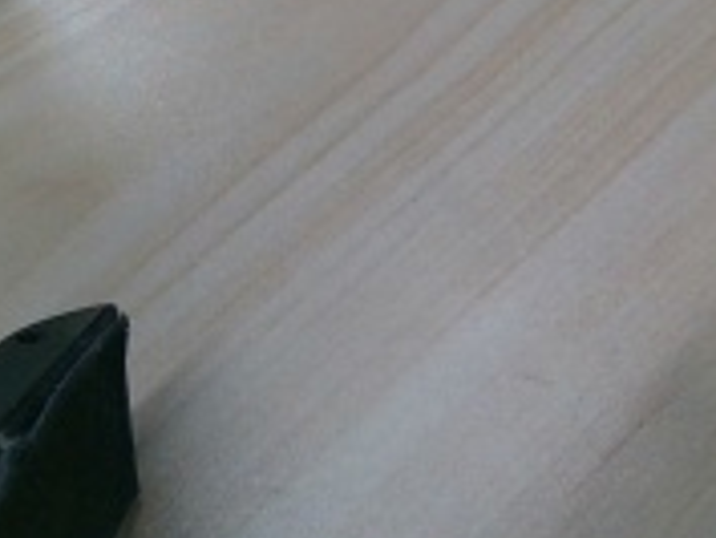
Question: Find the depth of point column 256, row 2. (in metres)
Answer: approximately 0.145 metres

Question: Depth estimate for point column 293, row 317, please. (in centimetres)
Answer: approximately 11.6 centimetres

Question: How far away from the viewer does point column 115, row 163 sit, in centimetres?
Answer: approximately 12.9 centimetres

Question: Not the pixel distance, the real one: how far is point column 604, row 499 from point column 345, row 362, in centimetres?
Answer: approximately 3.6 centimetres

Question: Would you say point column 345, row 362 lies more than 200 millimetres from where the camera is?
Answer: nope

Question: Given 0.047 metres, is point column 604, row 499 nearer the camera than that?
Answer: nope

